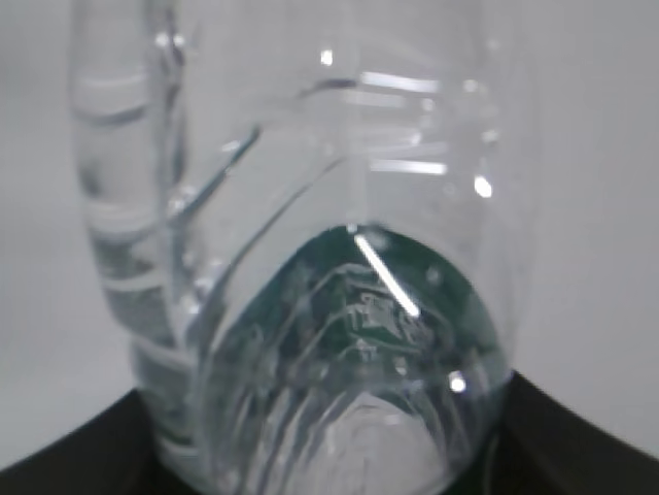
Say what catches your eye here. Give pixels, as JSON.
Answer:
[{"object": "bottle", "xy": [309, 186]}]

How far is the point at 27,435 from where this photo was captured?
9.97 inches

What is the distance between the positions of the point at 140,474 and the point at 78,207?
236 millimetres

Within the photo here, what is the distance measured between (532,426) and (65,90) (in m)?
0.259

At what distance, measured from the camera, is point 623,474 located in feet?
0.200

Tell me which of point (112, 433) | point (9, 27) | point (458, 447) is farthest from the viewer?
point (9, 27)

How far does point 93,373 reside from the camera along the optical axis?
293mm

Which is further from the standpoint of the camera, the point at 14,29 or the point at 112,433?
the point at 14,29

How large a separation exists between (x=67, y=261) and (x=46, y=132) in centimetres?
6.7

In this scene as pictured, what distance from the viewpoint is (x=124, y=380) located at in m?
0.319

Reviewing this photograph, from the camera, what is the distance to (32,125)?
237mm

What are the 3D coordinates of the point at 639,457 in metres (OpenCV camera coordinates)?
(0.040, 0.029, 0.066)

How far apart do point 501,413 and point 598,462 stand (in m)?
0.017

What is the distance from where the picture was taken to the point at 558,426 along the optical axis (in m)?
0.074

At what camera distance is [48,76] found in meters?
0.242

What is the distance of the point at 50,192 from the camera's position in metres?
0.251

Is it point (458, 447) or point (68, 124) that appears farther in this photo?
point (68, 124)

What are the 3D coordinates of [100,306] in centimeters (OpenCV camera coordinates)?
(-13.3, 4.5, 29.3)
